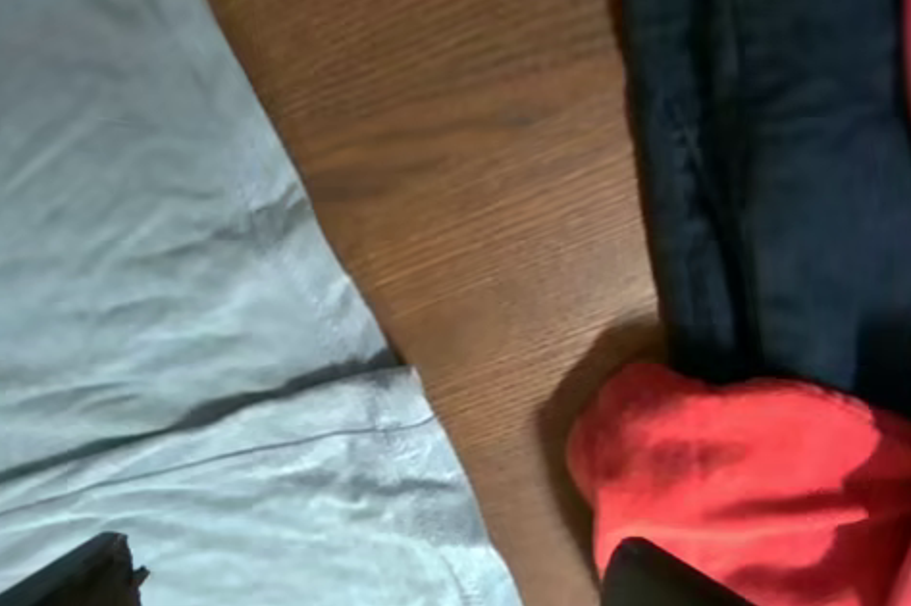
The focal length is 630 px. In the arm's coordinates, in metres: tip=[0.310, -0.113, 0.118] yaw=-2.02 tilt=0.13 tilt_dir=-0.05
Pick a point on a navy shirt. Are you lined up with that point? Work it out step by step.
Navy shirt: at (761, 170)
Going straight down, the gripper lands at: (390, 328)
Offset right in the picture ≈ 0.103 m
Offset up in the picture ≈ 0.056 m
Picture right, in the arm's axes = (cos(yaw), sin(yaw)) = (cos(-2.02), sin(-2.02)) = (-0.434, -0.901)
Picture up, in the arm's axes = (-sin(yaw), cos(yaw)) = (0.901, -0.434)
Move = offset right · picture right + offset up · picture up = 0.103 · (-0.434, -0.901) + 0.056 · (0.901, -0.434) = (0.006, -0.117) m
Goal = tip + move = (0.310, -0.113) + (0.006, -0.117) = (0.316, -0.230) m
Distance to move = √(0.006² + (-0.117)²) = 0.117 m
Lined up (within 0.02 m)? 0.117 ≥ 0.02, so no
